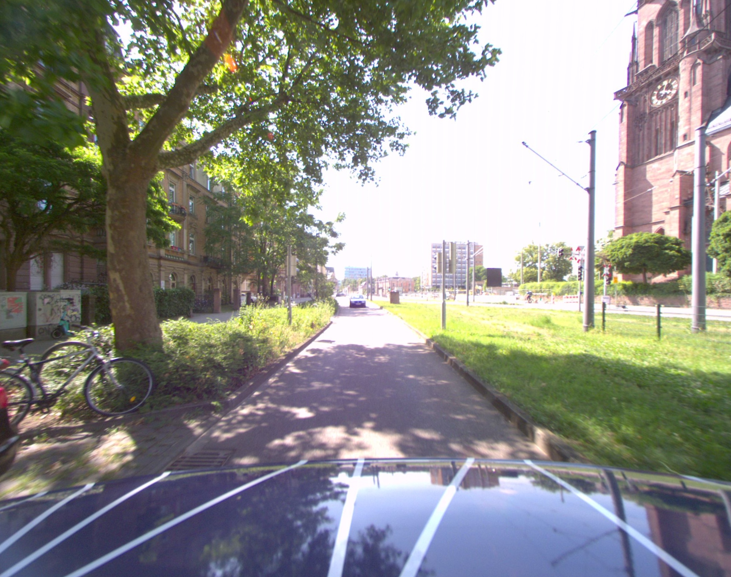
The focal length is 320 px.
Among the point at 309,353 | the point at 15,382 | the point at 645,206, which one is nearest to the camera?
the point at 15,382

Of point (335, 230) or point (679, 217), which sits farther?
point (679, 217)

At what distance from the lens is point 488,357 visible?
25.3 feet

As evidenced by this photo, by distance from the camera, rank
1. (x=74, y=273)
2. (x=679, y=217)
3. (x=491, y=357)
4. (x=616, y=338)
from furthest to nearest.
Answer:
1. (x=679, y=217)
2. (x=74, y=273)
3. (x=616, y=338)
4. (x=491, y=357)

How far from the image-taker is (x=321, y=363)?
7642 mm

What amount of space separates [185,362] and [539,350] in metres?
8.39

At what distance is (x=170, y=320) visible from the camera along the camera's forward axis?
54.4ft

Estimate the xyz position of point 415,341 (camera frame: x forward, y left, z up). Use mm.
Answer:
(10607, -1611, -1736)

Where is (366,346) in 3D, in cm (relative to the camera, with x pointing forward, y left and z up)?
(987, -2, -178)

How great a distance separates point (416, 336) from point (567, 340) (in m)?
4.90

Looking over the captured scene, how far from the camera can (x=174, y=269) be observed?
2718 centimetres

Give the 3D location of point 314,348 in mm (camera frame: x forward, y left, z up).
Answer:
(9942, 1612, -1849)

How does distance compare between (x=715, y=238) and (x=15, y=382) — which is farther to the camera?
(x=715, y=238)

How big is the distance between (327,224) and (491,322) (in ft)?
79.9

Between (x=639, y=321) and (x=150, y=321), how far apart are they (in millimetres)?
22135

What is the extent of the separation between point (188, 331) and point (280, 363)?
2.03 metres

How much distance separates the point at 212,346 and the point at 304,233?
105 ft

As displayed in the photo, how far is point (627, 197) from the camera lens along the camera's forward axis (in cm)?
5009

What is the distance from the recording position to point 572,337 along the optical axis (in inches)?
436

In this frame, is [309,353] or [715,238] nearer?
[309,353]

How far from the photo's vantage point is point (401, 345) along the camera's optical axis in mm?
9889

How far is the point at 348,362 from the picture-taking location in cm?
764

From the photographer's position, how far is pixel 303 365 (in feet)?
24.3
